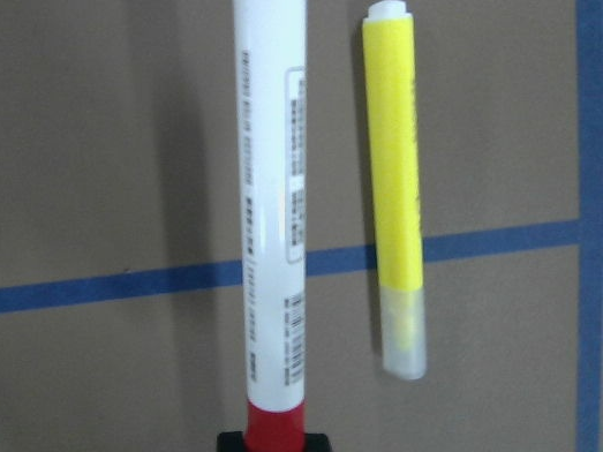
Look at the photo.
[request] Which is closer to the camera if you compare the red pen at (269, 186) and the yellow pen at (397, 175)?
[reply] red pen
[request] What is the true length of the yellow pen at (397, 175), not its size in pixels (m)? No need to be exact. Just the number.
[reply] 0.13
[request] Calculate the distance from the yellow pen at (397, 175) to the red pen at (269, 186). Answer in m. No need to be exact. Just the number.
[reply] 0.08
